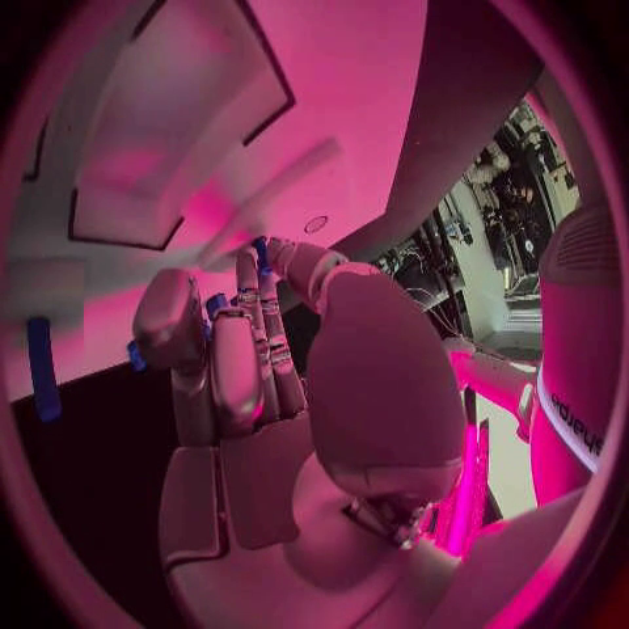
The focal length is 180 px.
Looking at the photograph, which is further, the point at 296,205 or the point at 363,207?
the point at 363,207

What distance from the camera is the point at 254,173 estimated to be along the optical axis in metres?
0.073

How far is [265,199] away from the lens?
9.2 centimetres

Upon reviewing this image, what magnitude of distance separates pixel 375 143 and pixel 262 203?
79 mm

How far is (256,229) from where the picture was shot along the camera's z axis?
11.2cm

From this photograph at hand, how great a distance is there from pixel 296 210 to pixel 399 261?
49.00 inches

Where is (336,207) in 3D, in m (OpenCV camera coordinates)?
(0.023, -0.076, 0.146)

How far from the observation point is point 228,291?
0.582 ft

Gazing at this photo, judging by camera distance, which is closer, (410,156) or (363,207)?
(410,156)

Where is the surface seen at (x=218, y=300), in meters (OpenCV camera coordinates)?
(-0.092, -0.011, 0.163)

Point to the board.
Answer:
(329, 93)

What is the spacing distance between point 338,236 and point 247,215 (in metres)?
0.148

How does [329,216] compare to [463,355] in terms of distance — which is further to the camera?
[463,355]

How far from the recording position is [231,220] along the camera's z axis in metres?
0.093

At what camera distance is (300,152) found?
0.248 ft

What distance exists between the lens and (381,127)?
7.8 centimetres

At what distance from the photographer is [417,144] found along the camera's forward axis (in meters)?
0.104

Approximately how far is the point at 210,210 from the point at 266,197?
0.105ft
